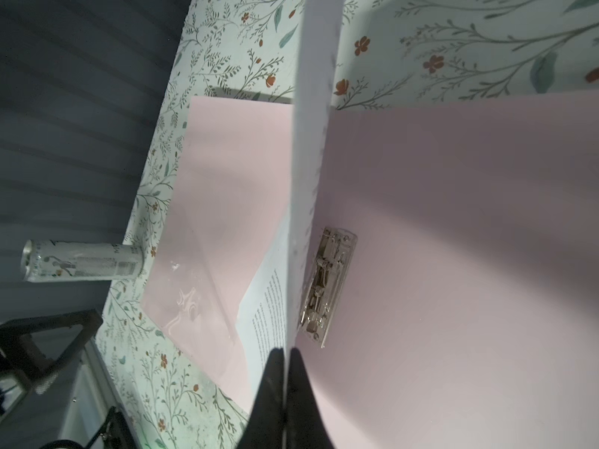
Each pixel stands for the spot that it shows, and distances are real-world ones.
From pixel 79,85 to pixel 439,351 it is 23.9 in.
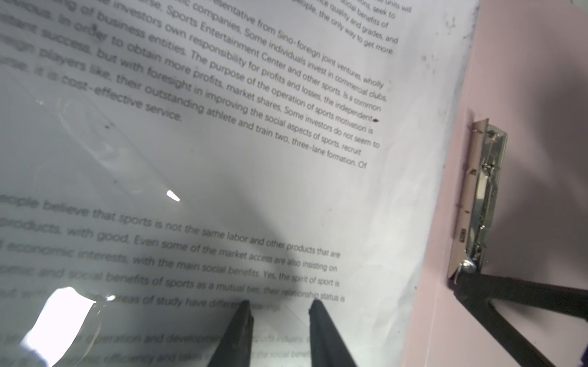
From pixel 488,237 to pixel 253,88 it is 7.0 in.
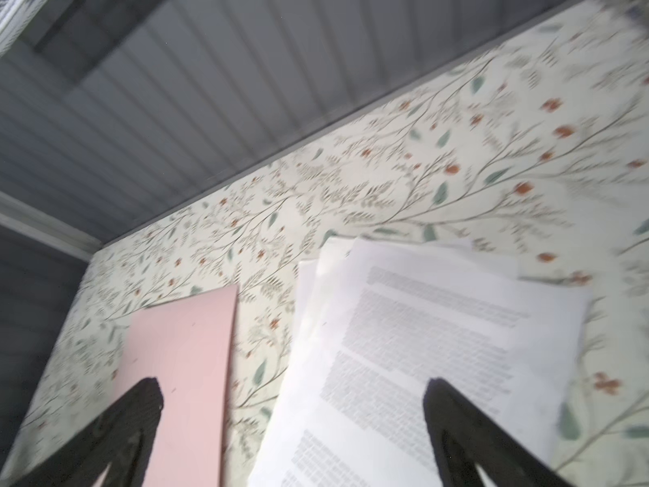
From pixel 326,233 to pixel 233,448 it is 10.7 in.
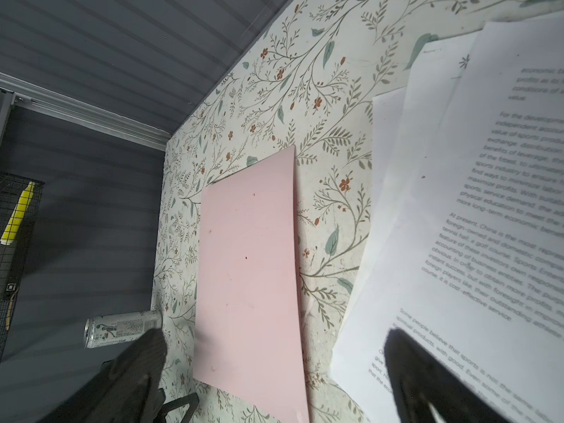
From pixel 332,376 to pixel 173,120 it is 29.9 in.
